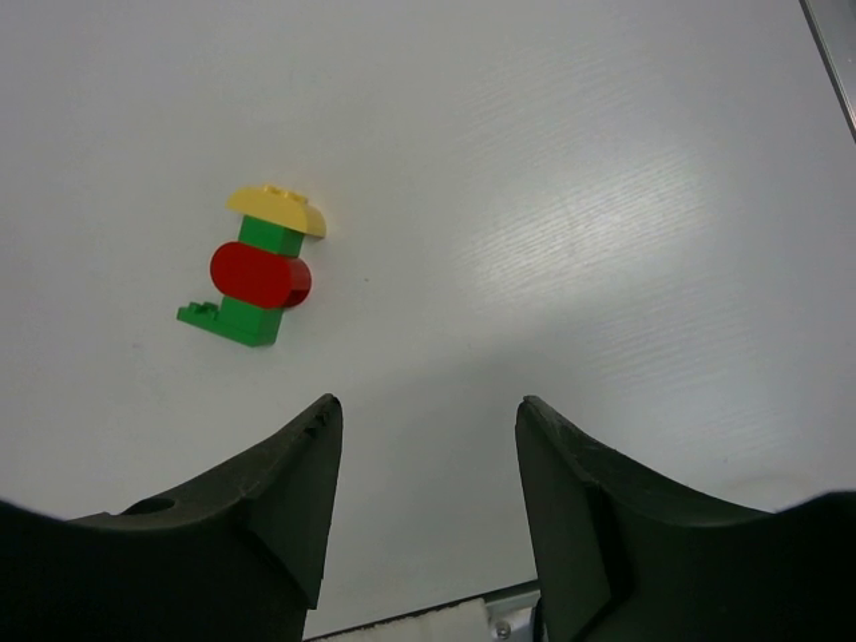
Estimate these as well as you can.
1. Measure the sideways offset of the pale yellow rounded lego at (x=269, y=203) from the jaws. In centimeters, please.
I'd say 10.3 cm to the left.
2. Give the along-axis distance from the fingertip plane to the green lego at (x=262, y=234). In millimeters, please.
I'd say 191 mm.
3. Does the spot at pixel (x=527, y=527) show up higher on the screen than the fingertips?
No.
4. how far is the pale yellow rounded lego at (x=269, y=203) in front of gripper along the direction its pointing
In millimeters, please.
Close to 203 mm.
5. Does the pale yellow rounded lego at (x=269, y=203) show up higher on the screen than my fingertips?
Yes.
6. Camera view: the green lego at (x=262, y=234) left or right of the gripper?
Left, as far as I can tell.
